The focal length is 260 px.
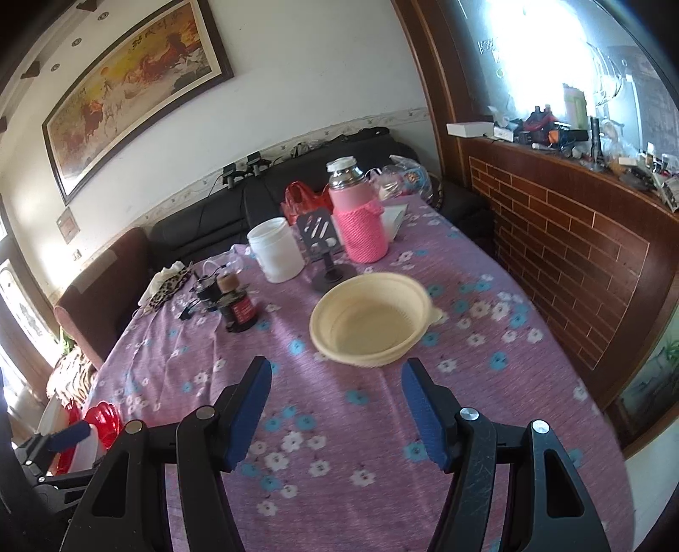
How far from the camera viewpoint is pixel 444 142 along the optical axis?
1.28 meters

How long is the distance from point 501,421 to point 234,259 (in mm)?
685

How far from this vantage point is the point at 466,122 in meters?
0.97

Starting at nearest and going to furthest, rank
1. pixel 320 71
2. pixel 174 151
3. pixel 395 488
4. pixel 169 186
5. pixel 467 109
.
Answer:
pixel 395 488
pixel 467 109
pixel 320 71
pixel 174 151
pixel 169 186

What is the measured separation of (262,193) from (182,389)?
130.6cm

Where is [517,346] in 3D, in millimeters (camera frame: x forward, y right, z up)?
(237, 205, -60)

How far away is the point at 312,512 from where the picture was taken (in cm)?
17.7

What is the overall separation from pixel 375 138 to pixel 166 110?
1451 mm

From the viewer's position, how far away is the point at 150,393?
35.6 centimetres

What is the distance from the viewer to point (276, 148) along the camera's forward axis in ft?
4.89

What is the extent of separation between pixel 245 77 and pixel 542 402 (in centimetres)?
196.8

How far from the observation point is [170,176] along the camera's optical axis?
147.1 centimetres

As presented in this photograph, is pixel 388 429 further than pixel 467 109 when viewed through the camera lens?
No

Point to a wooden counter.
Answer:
(573,238)

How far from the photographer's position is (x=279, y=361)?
351mm

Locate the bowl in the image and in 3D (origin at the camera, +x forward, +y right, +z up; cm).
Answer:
(367, 319), at (36.0, 4.5, -3.6)

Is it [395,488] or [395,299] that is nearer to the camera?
[395,488]

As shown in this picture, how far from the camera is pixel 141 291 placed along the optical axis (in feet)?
4.77

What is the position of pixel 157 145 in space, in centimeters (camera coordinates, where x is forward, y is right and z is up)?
(131.5, -126.8, 105.7)
